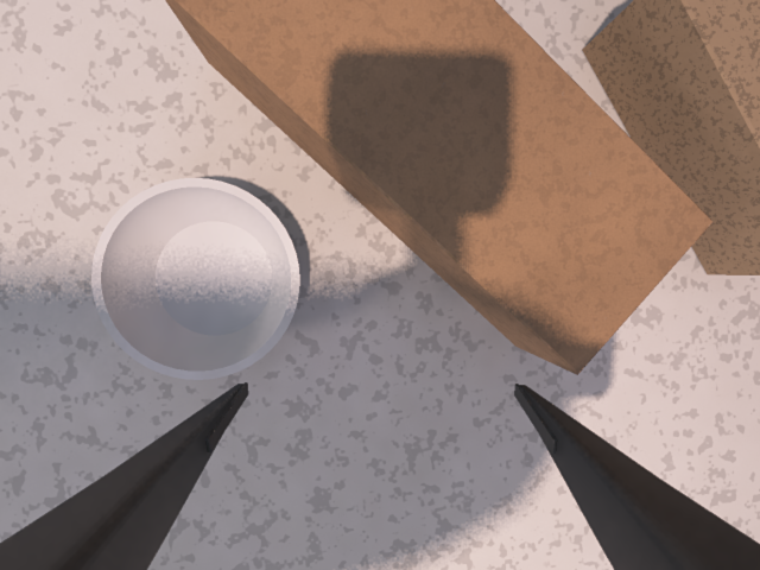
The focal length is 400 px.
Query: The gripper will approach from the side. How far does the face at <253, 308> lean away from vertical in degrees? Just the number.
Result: 90
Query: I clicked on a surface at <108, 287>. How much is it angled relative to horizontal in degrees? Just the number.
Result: 75
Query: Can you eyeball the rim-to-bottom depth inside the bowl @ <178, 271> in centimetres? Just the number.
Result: 2.0
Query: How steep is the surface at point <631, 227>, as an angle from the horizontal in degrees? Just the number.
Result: 0
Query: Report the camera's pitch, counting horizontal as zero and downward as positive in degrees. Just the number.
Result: 85
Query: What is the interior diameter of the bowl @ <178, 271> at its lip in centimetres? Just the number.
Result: 7.4
